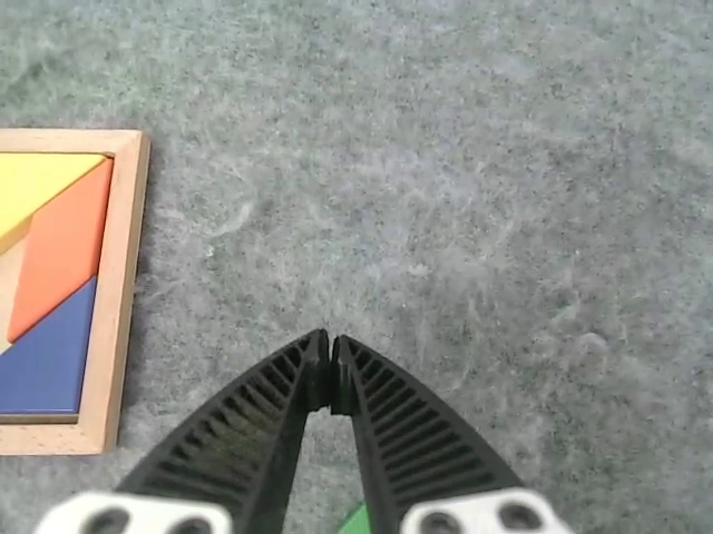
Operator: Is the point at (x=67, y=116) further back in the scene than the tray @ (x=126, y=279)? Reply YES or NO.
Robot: YES
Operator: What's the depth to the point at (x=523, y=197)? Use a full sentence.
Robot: The point at (x=523, y=197) has a depth from the camera of 210 mm.
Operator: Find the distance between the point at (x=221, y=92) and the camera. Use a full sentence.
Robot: The distance between the lens and the point at (x=221, y=92) is 221 mm.
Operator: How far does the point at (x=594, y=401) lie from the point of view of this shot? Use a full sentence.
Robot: Along the camera's viewing axis, the point at (x=594, y=401) is 186 mm out.
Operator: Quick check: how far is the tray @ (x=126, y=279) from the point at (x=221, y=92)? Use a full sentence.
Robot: The straight-line distance between the tray @ (x=126, y=279) and the point at (x=221, y=92) is 92 mm.
